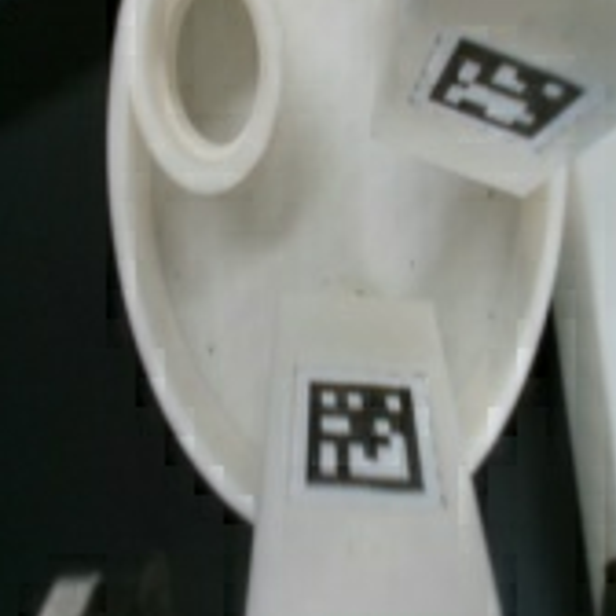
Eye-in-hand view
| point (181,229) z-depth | 151 mm. |
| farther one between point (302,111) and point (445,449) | Point (302,111). |
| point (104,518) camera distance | 174 mm. |
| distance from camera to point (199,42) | 150 mm. |
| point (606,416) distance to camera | 140 mm. |
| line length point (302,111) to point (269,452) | 64 mm. |
